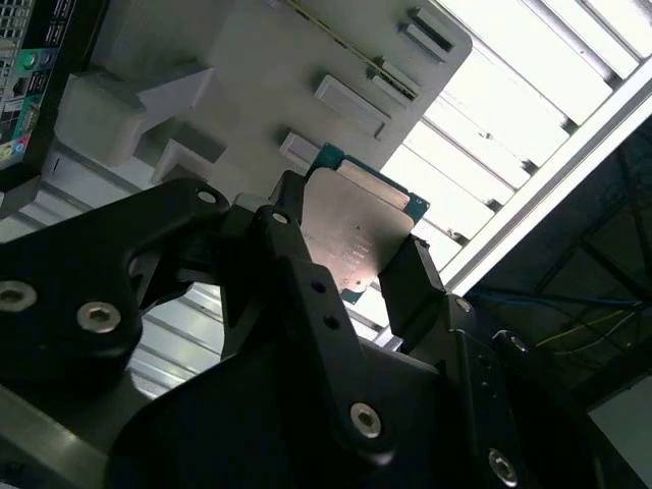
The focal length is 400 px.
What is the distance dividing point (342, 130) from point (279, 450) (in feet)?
0.87

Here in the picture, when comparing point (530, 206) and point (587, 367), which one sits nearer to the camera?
point (530, 206)

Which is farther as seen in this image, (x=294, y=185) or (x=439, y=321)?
(x=294, y=185)

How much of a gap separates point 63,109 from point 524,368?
18.7 centimetres

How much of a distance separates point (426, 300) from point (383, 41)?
0.21 metres

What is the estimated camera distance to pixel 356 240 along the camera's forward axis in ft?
0.48

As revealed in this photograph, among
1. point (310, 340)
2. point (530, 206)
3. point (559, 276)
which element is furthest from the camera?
point (559, 276)

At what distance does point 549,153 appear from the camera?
31.4 cm

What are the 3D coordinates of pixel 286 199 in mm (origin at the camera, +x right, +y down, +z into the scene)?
(-12, -13, 125)

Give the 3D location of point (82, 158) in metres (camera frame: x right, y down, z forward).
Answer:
(-0.193, -0.067, 0.318)

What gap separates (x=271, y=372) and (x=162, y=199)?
0.05 metres

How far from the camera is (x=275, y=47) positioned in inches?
10.75

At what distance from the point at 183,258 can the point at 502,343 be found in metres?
0.09

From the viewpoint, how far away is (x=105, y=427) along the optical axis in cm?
5.6

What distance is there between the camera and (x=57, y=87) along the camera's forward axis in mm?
277

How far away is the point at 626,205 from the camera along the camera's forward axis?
117.6cm

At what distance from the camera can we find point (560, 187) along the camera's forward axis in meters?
0.32

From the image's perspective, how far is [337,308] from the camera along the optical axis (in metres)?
0.08

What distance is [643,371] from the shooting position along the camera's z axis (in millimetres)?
1097

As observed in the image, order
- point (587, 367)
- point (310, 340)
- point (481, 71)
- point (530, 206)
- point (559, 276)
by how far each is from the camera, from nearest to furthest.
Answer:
point (310, 340)
point (481, 71)
point (530, 206)
point (559, 276)
point (587, 367)

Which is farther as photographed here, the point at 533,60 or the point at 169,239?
the point at 533,60

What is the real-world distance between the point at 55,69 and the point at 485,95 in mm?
302

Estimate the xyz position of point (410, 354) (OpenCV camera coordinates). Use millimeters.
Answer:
(24, 32, 115)
